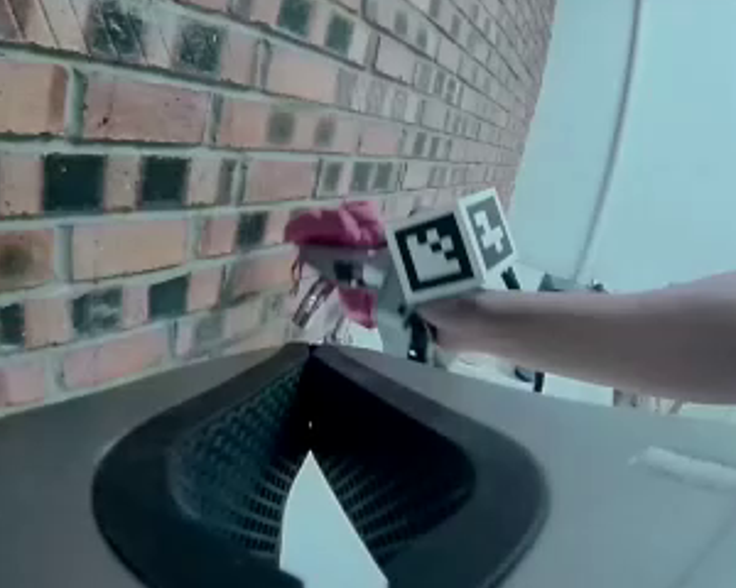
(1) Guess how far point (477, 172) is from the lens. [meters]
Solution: 1.022 m
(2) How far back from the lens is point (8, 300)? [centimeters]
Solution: 20.8 cm
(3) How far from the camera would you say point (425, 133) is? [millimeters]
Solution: 642 mm
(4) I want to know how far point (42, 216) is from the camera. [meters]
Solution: 0.201 m
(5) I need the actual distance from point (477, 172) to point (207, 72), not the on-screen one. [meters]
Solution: 0.911 m
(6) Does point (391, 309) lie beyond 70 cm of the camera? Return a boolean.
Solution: false
